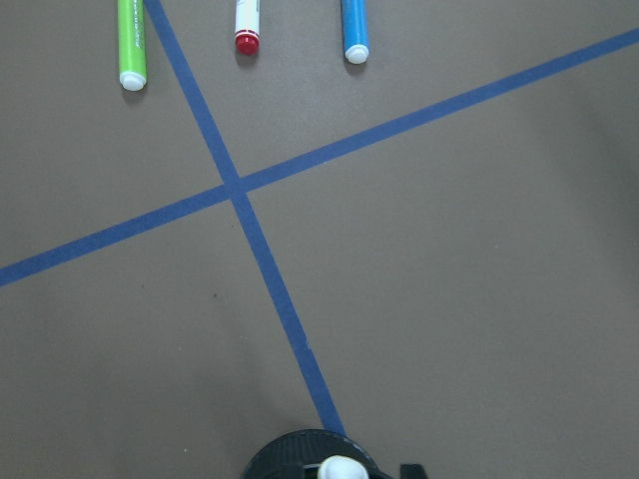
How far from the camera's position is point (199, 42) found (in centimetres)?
30.4

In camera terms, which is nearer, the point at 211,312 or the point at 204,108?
the point at 211,312

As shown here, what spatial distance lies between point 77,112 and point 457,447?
300mm

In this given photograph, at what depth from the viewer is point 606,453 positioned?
0.261 m

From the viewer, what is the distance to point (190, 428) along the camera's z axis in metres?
0.249

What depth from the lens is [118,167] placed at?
11.04 inches

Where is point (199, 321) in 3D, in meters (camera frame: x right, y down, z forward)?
(-0.068, 0.046, 0.263)

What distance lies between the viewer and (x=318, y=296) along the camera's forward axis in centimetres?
27.1

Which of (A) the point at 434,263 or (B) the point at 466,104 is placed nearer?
(A) the point at 434,263

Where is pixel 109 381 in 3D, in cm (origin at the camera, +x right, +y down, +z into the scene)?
(-11.4, 7.6, 25.2)

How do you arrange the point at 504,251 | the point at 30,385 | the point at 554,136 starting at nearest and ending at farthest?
1. the point at 30,385
2. the point at 504,251
3. the point at 554,136

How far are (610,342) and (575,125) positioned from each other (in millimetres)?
142

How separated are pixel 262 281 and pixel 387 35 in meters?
0.188

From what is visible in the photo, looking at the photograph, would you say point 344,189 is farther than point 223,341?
Yes

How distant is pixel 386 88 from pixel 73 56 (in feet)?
0.666

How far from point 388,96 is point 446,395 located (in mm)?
189

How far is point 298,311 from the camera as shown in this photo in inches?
10.54

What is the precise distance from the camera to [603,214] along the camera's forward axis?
29.5cm

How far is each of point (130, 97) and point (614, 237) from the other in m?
0.318

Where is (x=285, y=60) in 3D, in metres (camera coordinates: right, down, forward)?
(-0.023, -0.119, 0.305)

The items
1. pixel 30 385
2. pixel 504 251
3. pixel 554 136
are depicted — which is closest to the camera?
pixel 30 385

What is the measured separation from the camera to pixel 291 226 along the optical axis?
11.00 inches

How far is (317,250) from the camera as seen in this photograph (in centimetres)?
27.7
